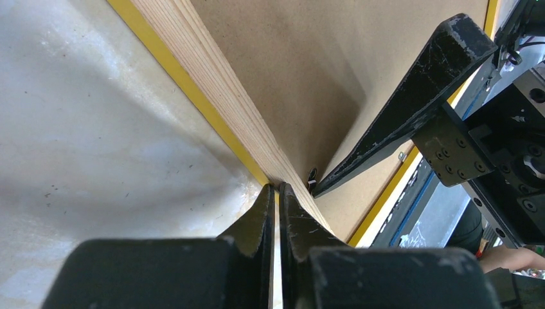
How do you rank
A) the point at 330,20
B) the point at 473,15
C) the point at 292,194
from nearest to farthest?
1. the point at 292,194
2. the point at 330,20
3. the point at 473,15

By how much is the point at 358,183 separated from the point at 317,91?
0.113 m

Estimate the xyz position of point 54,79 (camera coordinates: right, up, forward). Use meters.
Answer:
(-0.068, 0.023, 0.083)

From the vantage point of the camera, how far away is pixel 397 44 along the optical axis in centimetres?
20.5

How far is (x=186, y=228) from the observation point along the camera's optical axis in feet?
0.456

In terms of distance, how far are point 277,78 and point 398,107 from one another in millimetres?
62

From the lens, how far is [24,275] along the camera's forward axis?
96 mm

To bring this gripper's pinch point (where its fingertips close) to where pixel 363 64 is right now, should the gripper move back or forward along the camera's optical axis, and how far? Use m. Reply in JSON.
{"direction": "forward", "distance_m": 0.033}

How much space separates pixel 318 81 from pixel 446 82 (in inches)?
2.50

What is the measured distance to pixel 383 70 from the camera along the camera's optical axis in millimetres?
202

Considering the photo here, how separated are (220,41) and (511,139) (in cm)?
14.5

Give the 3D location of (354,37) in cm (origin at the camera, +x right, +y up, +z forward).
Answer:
(4.7, 7.1, 16.7)

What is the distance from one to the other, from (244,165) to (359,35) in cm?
10.6

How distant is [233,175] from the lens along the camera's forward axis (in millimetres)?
149

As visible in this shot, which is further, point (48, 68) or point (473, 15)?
point (473, 15)

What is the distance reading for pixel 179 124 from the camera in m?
0.117

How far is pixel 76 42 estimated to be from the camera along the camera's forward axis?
0.084 meters

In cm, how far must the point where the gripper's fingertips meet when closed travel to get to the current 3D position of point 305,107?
4.8

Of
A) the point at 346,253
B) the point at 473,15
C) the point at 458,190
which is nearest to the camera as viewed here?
the point at 346,253

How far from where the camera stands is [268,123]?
0.140m

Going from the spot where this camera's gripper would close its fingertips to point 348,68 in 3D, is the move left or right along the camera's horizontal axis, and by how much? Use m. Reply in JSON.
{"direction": "right", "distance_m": 0.044}

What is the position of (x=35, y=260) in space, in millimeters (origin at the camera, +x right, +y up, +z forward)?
(-85, -37, 97)

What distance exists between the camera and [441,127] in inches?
6.20

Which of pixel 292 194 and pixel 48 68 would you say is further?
pixel 292 194

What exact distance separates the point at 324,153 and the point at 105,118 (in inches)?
5.01

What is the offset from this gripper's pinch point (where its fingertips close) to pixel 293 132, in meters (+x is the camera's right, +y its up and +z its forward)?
(0.009, 0.032, 0.005)
